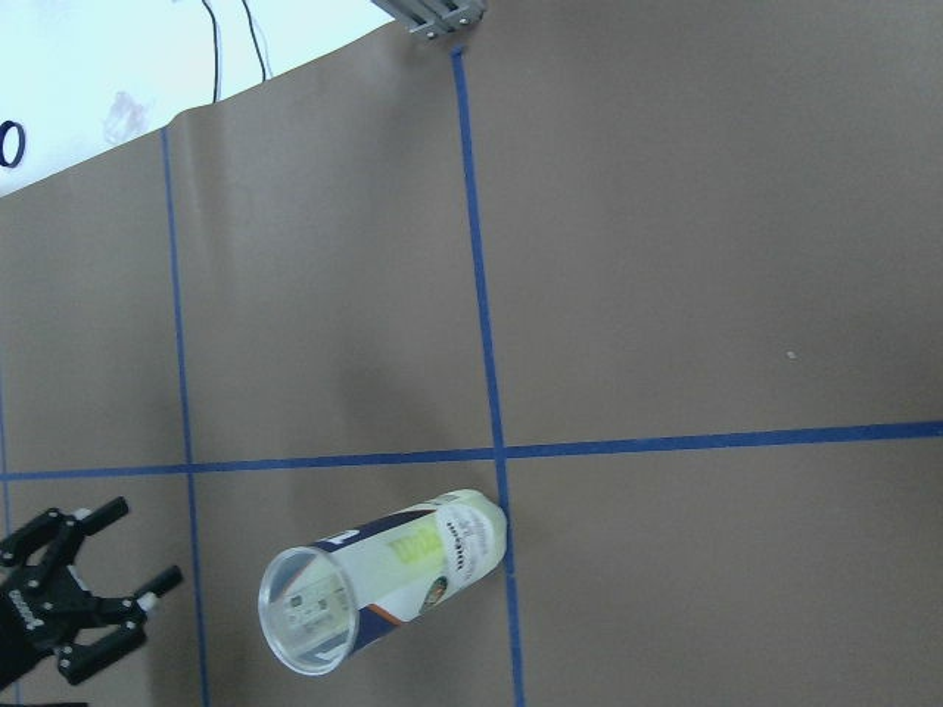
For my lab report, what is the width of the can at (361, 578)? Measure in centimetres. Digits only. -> 7.0
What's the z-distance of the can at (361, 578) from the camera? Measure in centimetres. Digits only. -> 41.3
